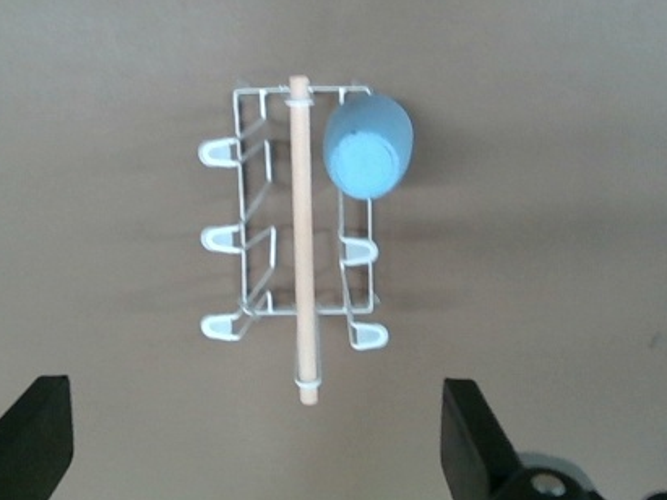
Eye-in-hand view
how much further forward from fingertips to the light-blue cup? approximately 306 mm
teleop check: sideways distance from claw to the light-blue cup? 63 mm to the right
